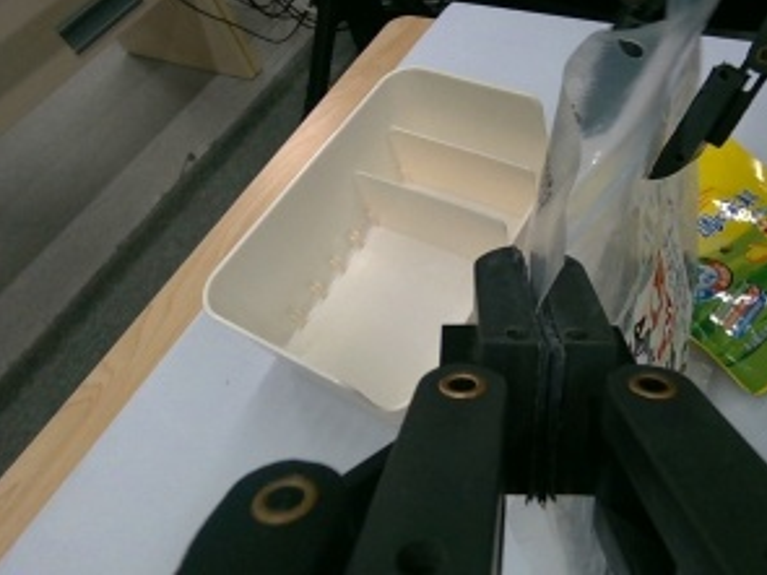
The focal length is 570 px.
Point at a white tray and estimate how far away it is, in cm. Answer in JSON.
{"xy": [341, 282], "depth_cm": 43.1}
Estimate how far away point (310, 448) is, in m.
0.367
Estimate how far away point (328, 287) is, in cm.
42.7
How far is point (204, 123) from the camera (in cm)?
154.5
